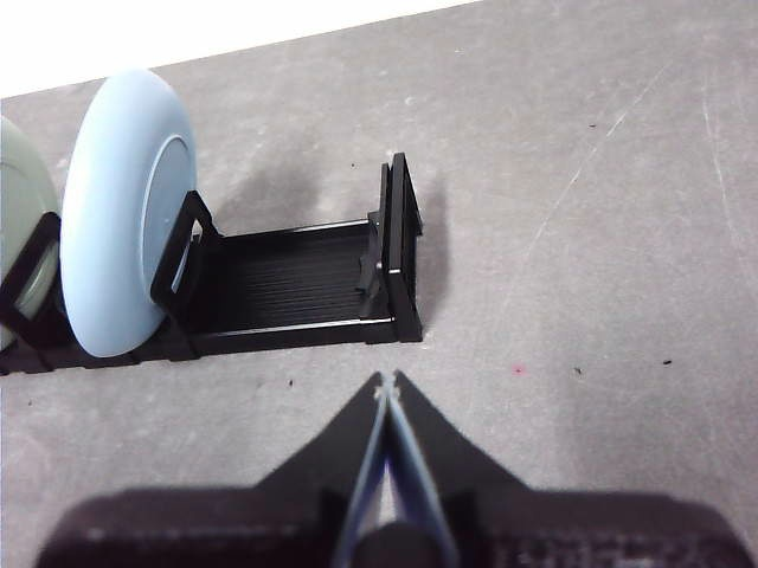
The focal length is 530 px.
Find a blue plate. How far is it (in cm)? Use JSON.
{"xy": [124, 213], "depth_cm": 29.8}
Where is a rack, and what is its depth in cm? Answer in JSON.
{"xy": [296, 291], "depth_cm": 42.8}
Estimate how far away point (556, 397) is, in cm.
33.4
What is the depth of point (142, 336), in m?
0.371
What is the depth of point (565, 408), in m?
0.328
